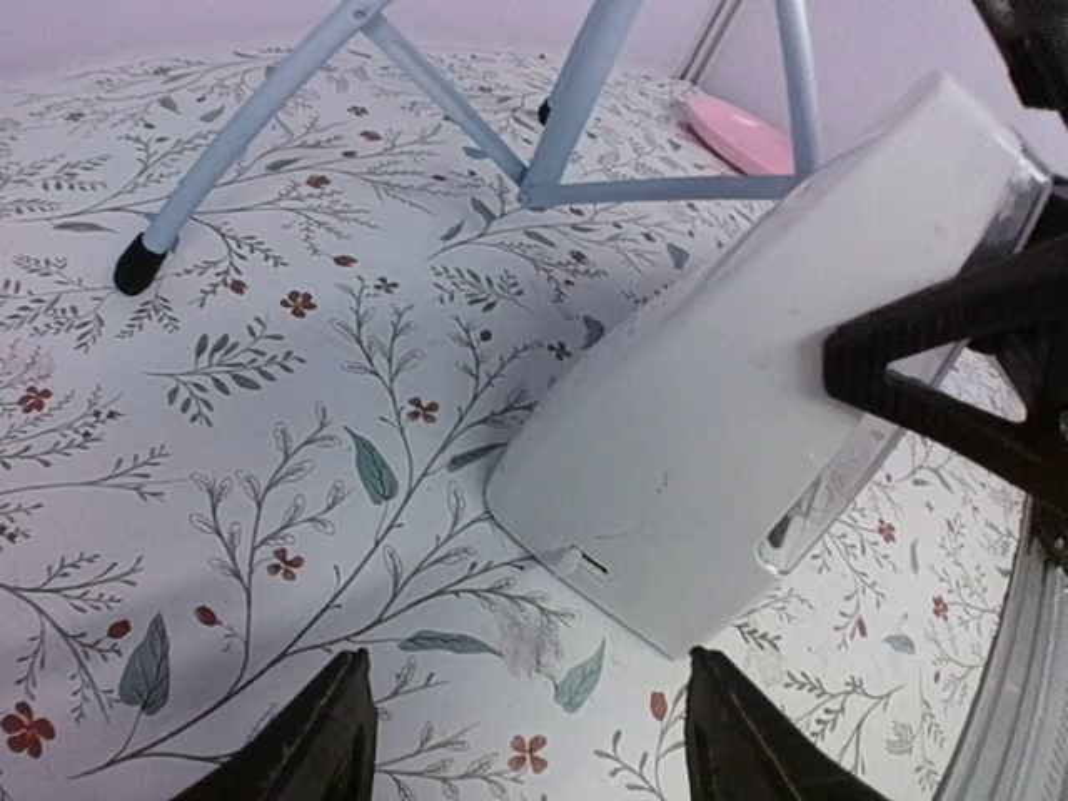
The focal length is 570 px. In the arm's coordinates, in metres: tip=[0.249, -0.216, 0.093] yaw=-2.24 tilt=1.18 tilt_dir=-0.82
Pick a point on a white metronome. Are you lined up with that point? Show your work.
White metronome: at (751, 401)
Spot straight below the gripper: (432, 729)
Offset right in the image ≈ 0.063 m
Offset up in the image ≈ 0.077 m
Image right, in the arm's axes = (cos(yaw), sin(yaw)) = (cos(-2.24), sin(-2.24)) = (-0.620, -0.784)
Image up, in the arm's axes = (-sin(yaw), cos(yaw)) = (0.784, -0.620)
Move = offset right × image right + offset up × image up = 0.063 × (-0.620, -0.784) + 0.077 × (0.784, -0.620) = (0.021, -0.097) m
Goal = tip + move = (0.249, -0.216) + (0.021, -0.097) = (0.270, -0.313) m
Distance to move = √(0.021² + (-0.097)²) = 0.099 m
Lined up (within 0.02 m)? 0.099 ≥ 0.02, so no
